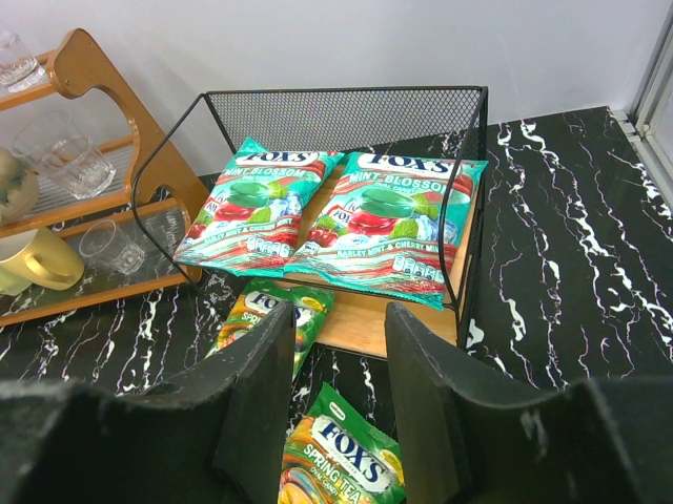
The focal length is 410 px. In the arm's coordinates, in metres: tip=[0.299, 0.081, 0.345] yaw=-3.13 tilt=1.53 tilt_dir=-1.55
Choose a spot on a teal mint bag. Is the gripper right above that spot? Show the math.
Teal mint bag: at (244, 231)
Spot straight below the gripper: (426, 474)
Gap right in the picture ≈ -0.119 m
Gap up in the picture ≈ 0.169 m
Picture right, in the arm's axes = (cos(yaw), sin(yaw)) = (cos(-3.13), sin(-3.13)) = (-1.000, -0.012)
Picture up, in the arm's axes = (-sin(yaw), cos(yaw)) = (0.012, -1.000)
Move = gap right × picture right + gap up × picture up = -0.119 × (-1.000, -0.012) + 0.169 × (0.012, -1.000) = (0.121, -0.168) m
New position = tip + move = (0.299, 0.081) + (0.121, -0.168) = (0.420, -0.087) m
Length of the move = √(0.121² + (-0.168)²) = 0.207 m
Lined up (within 0.02 m)? 0.207 ≥ 0.02, so no
